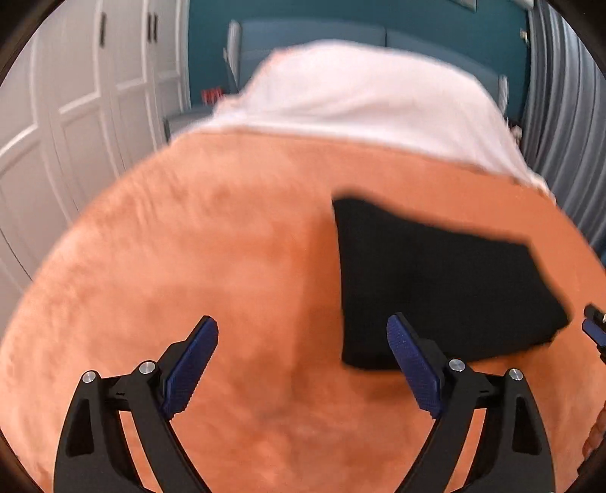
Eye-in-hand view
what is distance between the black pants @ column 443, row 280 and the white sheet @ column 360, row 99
I get 717 millimeters.
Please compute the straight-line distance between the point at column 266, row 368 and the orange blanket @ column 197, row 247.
Roughly 186 millimeters in a straight line.
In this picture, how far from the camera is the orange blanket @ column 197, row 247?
The orange blanket @ column 197, row 247 sits about 292 millimeters away.
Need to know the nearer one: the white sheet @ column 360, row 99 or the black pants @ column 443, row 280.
Going with the black pants.
